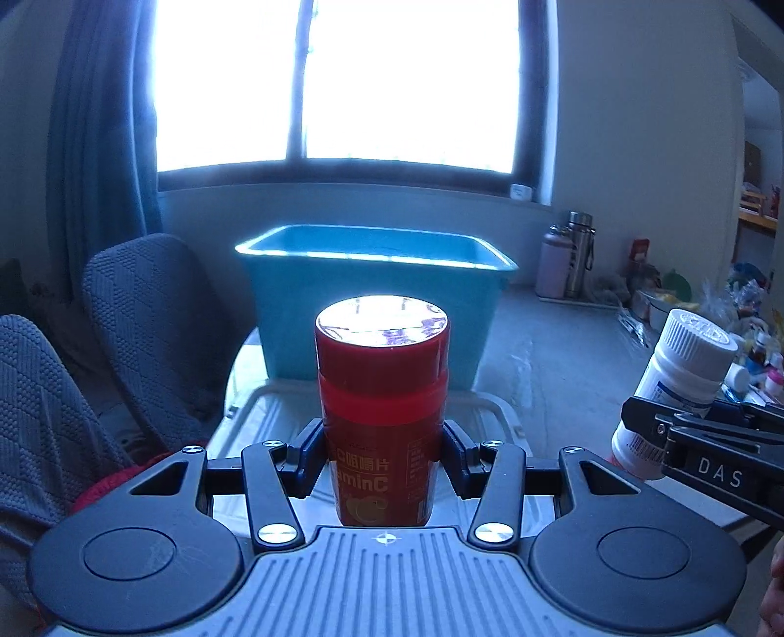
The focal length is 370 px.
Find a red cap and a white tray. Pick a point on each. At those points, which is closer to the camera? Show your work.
Red cap: at (377, 346), depth ≈ 9.8 cm
White tray: at (279, 407), depth ≈ 39.1 cm
Compare the depths: 9.8 < 39.1
Closer to the camera: red cap
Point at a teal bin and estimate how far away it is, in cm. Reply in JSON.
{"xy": [303, 268], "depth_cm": 36.8}
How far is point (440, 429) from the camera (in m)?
0.12
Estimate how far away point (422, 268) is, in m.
0.36
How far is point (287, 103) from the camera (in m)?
0.90
